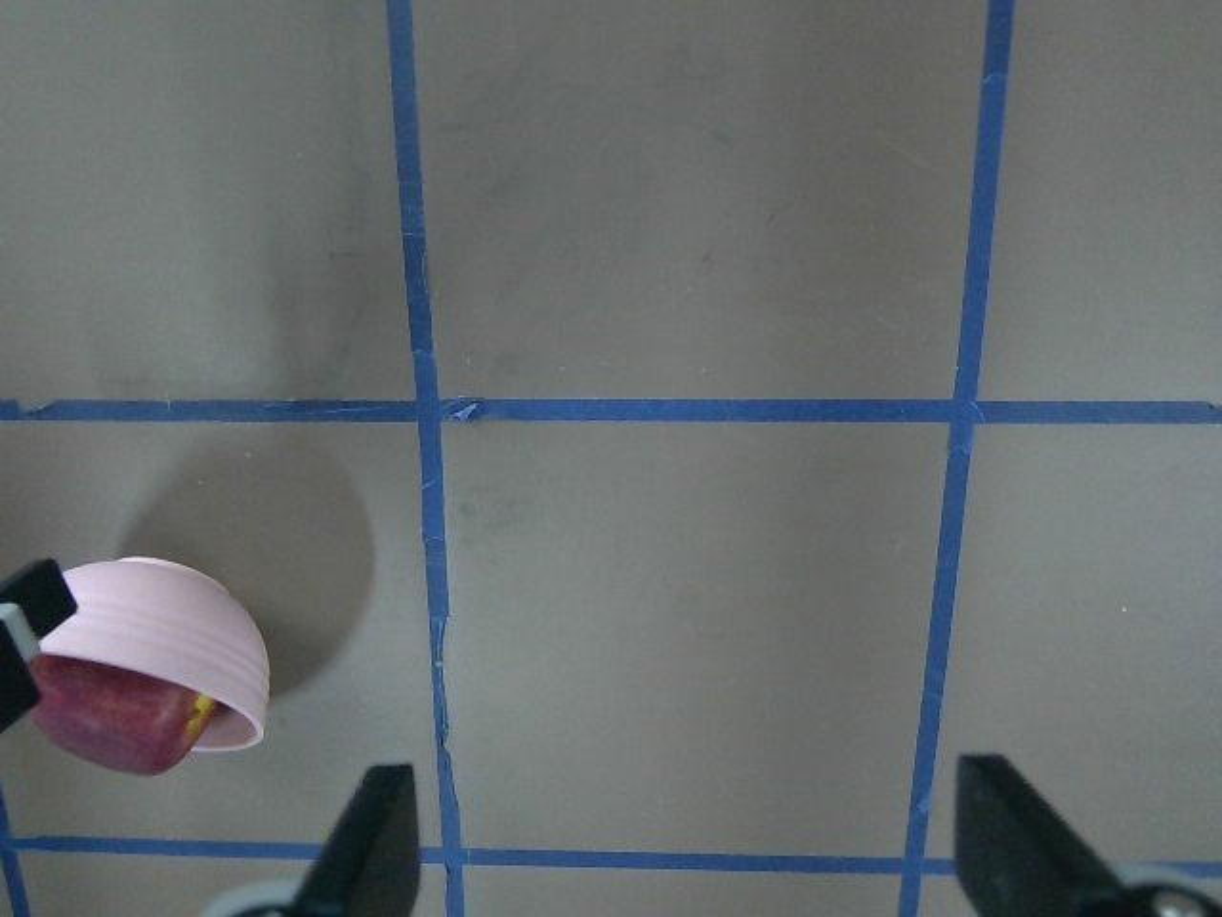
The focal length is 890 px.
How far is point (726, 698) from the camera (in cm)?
42.8
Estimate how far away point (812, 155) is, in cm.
36.0
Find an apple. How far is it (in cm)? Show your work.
Pixel: (125, 721)
Opposite edges: (104, 765), (127, 672)
Span in the image = √((127 - 104)² + (765 - 672)²) = 96 px
Actual span ≈ 4.2 cm
Depth = focal length × actual span / span in the image = 890 × 4.2 / 96 = 38.9 cm
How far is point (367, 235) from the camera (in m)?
0.376
